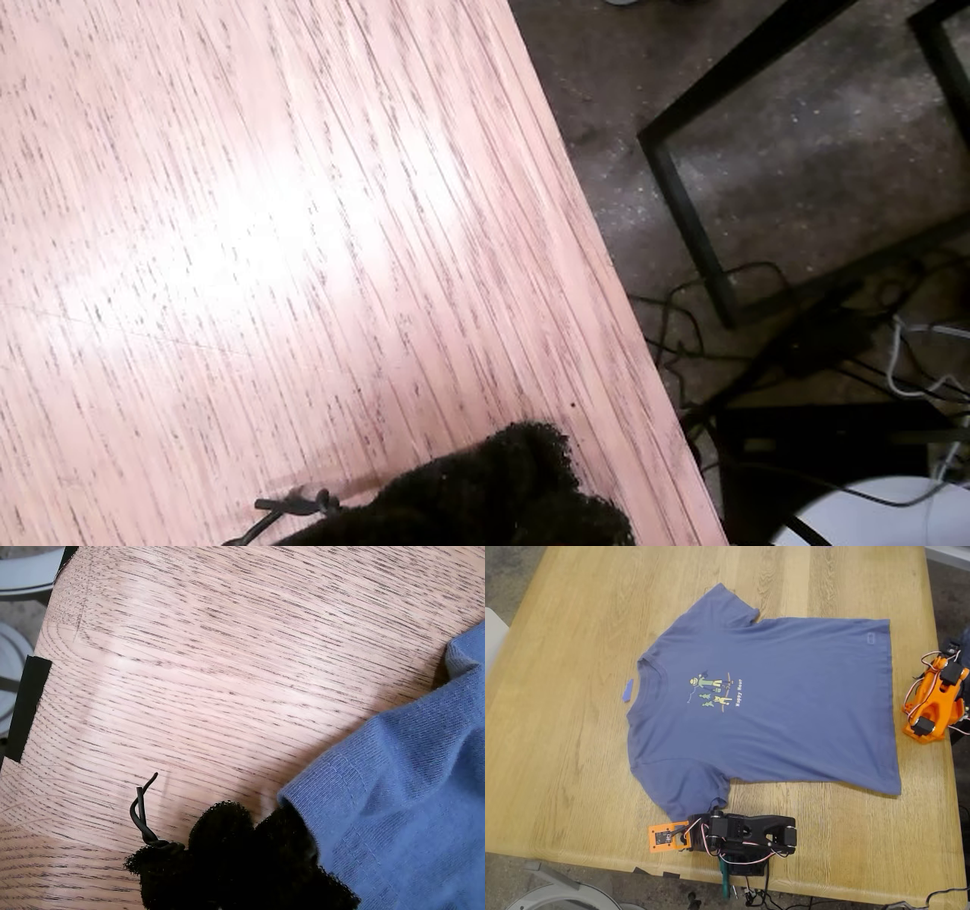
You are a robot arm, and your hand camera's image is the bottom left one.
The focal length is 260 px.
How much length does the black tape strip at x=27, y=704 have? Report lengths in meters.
I make the black tape strip at x=27, y=704 about 0.032 meters.
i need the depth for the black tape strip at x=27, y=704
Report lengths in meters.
The black tape strip at x=27, y=704 sits about 0.081 meters away.
